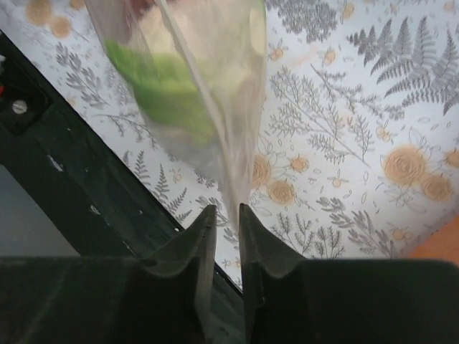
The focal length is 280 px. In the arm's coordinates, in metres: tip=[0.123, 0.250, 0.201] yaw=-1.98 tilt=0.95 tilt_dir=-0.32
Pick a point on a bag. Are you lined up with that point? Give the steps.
Bag: at (163, 59)
Going straight down, the gripper lands at: (249, 202)
Error right in the image ≈ -0.033 m
Error up in the image ≈ 0.081 m
Image right, in the arm's axes = (cos(yaw), sin(yaw)) = (cos(-1.98), sin(-1.98)) = (-0.398, -0.917)
Image up, in the arm's axes = (-sin(yaw), cos(yaw)) = (0.917, -0.398)
Move = error right * image right + error up * image up = -0.033 * (-0.398, -0.917) + 0.081 * (0.917, -0.398) = (0.087, -0.002) m
New position = tip + move = (0.123, 0.250) + (0.087, -0.002) = (0.210, 0.248) m
Length of the move = sqrt(0.087^2 + (-0.002)^2) = 0.087 m
Lined up (within 0.02 m)? 0.087 >= 0.02, so no
